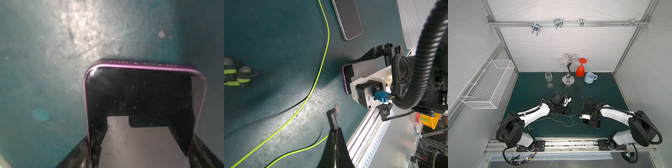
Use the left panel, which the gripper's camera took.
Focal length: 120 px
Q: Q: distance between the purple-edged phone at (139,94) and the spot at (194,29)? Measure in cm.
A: approx. 4.7 cm
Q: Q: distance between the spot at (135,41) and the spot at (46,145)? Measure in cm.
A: approx. 10.8 cm
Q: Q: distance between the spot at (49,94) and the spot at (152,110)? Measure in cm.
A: approx. 7.1 cm
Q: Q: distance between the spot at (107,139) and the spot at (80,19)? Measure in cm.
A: approx. 7.3 cm
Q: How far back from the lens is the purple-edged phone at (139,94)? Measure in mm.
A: approx. 74 mm
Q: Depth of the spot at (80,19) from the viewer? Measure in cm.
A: approx. 7.1 cm
